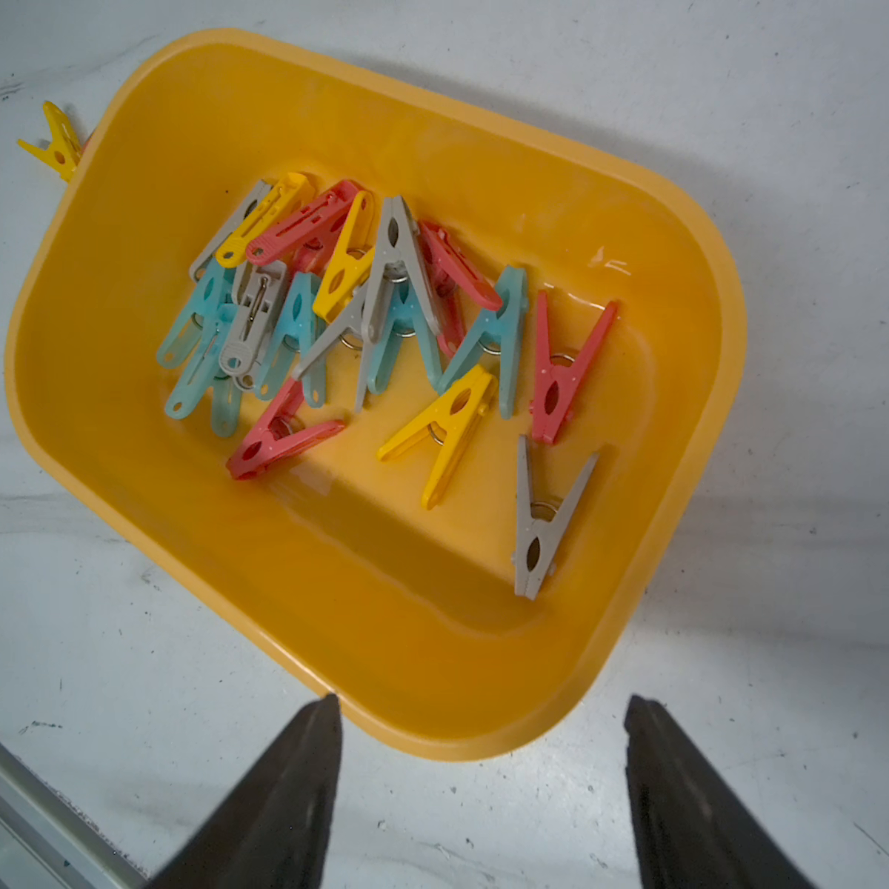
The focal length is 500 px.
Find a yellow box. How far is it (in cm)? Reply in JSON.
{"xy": [360, 584], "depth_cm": 20.1}
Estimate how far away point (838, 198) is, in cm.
18.4
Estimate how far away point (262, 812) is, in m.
0.066
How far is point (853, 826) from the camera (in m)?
0.161
